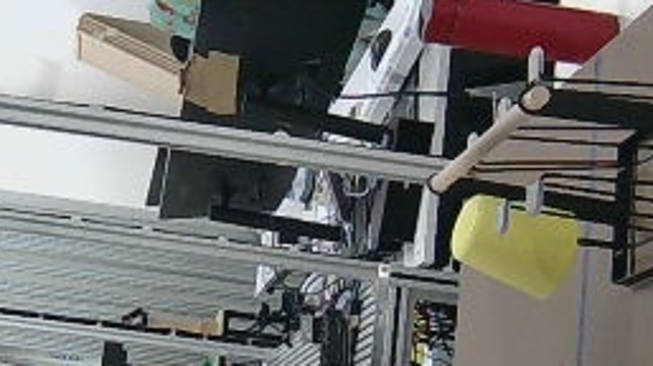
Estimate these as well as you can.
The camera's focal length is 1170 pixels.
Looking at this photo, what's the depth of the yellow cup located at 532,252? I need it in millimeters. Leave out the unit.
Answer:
954
